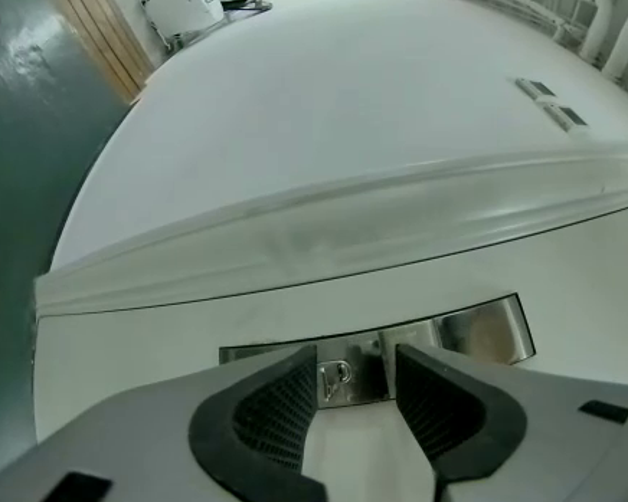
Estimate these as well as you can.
If I'm looking through this camera, how far away is the spot near (334, 374) (centimeters)?
18.4 centimeters.
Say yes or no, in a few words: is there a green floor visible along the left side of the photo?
Yes, there is.
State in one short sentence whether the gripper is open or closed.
The gripper is open.
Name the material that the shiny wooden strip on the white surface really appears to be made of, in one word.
Metal
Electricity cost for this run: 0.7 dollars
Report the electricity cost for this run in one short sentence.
The electricity cost for this run is 0.7 dollars.
The spot at (365, 347) vs the spot at (198, 131): is the first one farther from the camera? (yes/no)
No.
Are the camera and the spot near (474, 331) more than 7 centimeters apart? (yes/no)
Yes.
